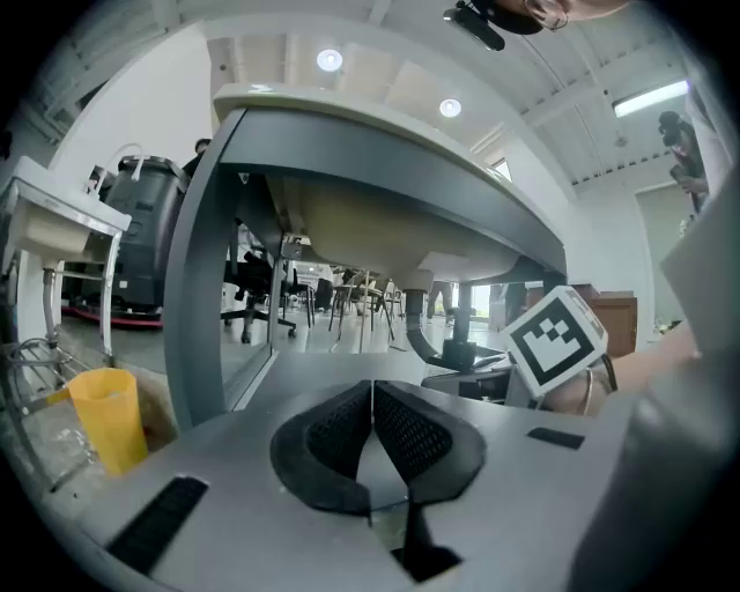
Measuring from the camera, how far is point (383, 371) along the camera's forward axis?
406 millimetres

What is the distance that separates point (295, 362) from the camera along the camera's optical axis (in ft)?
1.217

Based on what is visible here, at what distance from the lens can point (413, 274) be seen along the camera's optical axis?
33.0cm

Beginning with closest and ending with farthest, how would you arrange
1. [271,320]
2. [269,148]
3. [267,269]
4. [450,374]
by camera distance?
[269,148]
[450,374]
[271,320]
[267,269]

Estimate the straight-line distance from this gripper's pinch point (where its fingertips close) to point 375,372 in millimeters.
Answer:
308

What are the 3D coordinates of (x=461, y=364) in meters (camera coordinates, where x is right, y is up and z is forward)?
(0.115, -0.087, 0.200)

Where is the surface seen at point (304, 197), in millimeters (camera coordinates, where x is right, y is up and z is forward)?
(-91, 137, 211)

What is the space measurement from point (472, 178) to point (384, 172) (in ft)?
0.408

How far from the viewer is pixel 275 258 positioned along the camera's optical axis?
394 millimetres

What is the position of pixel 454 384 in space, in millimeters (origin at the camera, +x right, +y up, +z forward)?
(88, -92, 162)

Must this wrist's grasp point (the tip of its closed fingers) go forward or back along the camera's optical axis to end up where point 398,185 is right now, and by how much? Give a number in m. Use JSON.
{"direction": "forward", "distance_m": 0.033}

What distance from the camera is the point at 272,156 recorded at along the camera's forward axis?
10.8cm

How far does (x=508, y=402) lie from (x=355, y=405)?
0.459 ft

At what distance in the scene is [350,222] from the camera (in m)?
0.220

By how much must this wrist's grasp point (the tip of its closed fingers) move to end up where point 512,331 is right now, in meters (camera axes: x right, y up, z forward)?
(0.114, 0.024, 0.015)

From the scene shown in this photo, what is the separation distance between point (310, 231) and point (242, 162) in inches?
6.69

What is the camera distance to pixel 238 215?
17.5 cm

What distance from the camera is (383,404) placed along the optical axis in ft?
0.294

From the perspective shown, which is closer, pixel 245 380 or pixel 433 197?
pixel 433 197

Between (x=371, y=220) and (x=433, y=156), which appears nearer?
(x=433, y=156)

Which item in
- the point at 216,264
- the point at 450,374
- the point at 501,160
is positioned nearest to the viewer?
the point at 216,264

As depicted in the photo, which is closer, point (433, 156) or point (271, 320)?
point (433, 156)

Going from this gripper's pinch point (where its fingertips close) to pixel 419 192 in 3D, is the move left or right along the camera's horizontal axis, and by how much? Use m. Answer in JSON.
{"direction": "right", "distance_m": 0.038}

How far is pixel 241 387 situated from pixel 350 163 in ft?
1.041

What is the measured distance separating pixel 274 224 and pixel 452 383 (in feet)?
1.365

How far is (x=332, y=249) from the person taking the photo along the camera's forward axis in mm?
292

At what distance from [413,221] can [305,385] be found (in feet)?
1.013
